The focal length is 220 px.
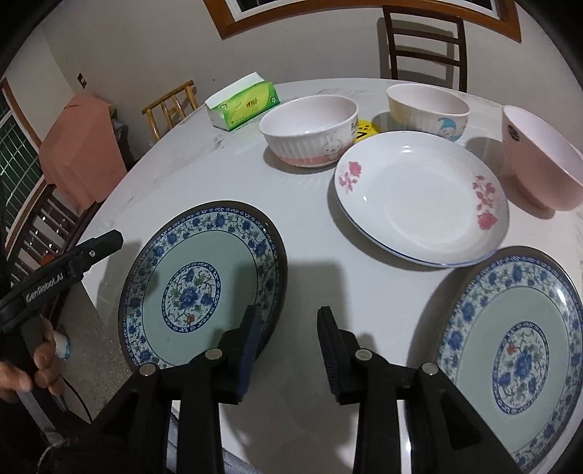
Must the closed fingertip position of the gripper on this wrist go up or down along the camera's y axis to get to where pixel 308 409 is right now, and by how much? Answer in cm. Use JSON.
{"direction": "down", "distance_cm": 6.9}

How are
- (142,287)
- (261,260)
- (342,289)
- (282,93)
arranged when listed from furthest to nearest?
1. (282,93)
2. (142,287)
3. (261,260)
4. (342,289)

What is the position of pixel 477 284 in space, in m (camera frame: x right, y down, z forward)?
(0.133, 0.022, 0.114)

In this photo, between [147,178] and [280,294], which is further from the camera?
[147,178]

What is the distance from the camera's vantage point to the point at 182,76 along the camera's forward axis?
1028 millimetres

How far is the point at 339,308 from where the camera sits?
0.515 ft

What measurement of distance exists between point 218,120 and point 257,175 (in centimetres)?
23.7

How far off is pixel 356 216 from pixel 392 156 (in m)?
0.105

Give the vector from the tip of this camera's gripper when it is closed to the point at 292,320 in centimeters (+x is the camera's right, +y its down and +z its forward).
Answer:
(0.2, 1.4, 3.3)

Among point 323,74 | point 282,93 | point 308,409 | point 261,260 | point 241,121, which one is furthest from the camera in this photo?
point 323,74

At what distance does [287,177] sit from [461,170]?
20.2 cm

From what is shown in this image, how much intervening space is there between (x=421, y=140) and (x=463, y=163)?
5.5 centimetres

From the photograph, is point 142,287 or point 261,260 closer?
point 261,260

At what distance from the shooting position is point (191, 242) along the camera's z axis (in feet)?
0.748

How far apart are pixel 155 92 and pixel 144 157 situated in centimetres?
130.4

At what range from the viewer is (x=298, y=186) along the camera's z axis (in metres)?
0.239

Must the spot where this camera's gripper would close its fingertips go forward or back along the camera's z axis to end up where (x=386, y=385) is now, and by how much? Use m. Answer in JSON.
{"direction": "back", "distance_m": 0.072}

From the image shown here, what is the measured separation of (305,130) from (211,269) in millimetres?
212

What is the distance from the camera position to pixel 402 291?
0.487 feet

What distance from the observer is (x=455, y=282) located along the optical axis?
0.137m

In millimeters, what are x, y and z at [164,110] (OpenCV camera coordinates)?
(-802, -925, 1079)

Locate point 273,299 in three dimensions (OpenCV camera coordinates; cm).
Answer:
(-1.0, 3.3, 15.3)

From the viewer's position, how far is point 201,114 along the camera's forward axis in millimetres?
566

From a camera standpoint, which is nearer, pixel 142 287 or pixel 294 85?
pixel 142 287

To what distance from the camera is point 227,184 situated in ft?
0.928

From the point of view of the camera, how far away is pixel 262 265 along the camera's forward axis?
0.182m

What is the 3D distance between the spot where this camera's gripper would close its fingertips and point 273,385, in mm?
60
